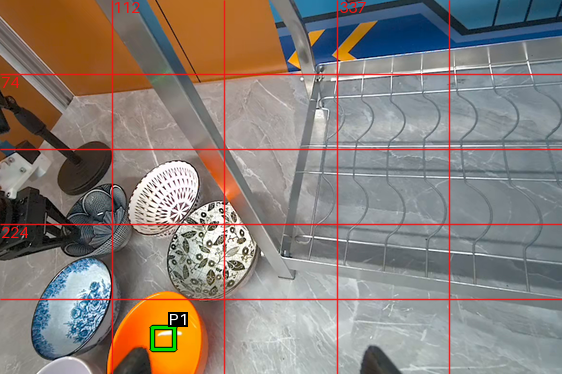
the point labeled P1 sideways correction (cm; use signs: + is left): 10.9
